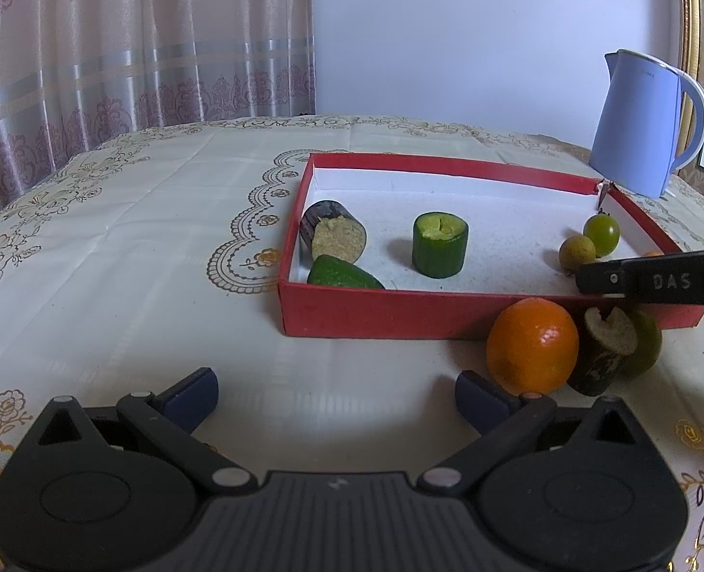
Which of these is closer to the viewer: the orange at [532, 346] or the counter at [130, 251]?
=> The orange is nearer.
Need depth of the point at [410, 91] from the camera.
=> Approximately 106.6 centimeters.
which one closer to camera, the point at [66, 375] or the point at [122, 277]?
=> The point at [66, 375] is closer.
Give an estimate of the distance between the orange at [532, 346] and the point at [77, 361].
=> Best guess: 22.0 centimeters.
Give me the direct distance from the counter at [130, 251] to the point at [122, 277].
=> I get 3.5 centimeters.
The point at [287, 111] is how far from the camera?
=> The camera is 117.7 centimeters from the point at [287, 111].
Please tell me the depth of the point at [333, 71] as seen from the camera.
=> Roughly 112.3 centimeters.
